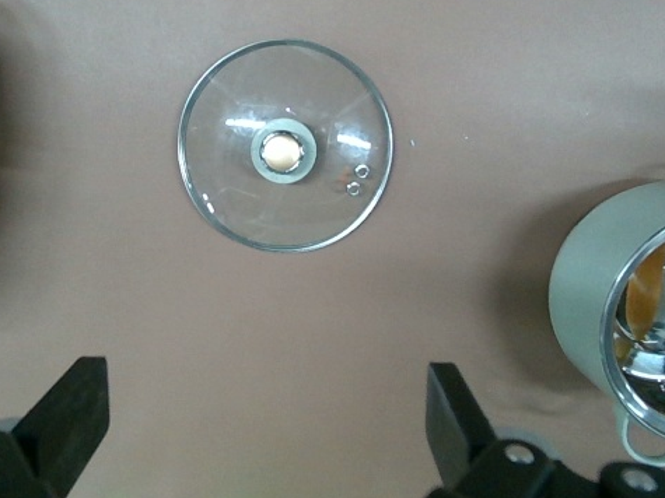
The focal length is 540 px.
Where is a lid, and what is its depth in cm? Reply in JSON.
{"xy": [284, 146], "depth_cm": 55.8}
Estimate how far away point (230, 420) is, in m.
0.666
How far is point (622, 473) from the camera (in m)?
0.098
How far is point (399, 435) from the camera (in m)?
0.661
